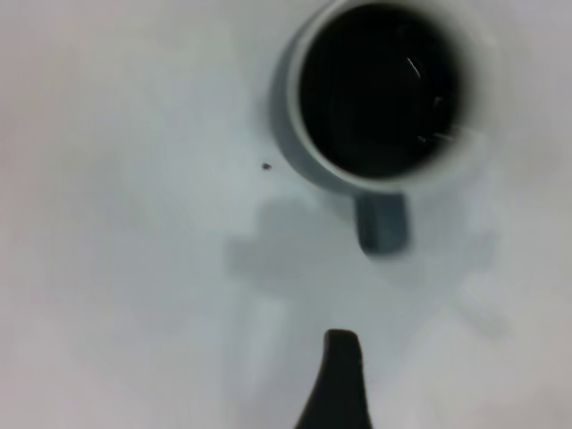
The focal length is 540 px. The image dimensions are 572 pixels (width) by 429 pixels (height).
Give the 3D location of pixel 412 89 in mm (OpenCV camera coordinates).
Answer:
(79, -78, 330)

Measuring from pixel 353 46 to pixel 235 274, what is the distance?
157 mm

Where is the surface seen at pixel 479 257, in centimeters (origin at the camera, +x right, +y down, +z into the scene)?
(12.7, 2.5, 35.1)

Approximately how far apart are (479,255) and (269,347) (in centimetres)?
14.8

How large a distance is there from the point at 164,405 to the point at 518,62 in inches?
12.12

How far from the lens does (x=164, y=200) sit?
1.092 ft

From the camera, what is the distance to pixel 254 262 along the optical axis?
343 millimetres

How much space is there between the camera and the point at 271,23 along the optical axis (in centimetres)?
31.7

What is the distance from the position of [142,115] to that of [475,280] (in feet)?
0.77

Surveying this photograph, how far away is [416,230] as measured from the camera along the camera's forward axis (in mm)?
345

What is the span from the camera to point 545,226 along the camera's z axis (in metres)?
0.35

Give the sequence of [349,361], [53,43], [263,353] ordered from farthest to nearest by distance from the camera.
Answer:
[263,353] > [53,43] > [349,361]

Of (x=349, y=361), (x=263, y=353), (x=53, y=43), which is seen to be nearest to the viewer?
(x=349, y=361)

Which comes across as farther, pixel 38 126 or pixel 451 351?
pixel 451 351

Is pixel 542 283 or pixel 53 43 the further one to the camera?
pixel 542 283

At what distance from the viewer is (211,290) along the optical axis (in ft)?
1.13

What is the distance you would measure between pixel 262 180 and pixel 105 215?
0.10 meters

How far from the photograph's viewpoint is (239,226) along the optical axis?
0.34 metres

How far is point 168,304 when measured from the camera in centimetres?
34.5

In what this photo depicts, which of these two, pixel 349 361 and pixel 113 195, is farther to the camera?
pixel 113 195

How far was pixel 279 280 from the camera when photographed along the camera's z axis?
0.35 m

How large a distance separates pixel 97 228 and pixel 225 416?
14.8 cm

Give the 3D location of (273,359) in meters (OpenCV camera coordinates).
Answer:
(-0.005, 0.092, 0.355)
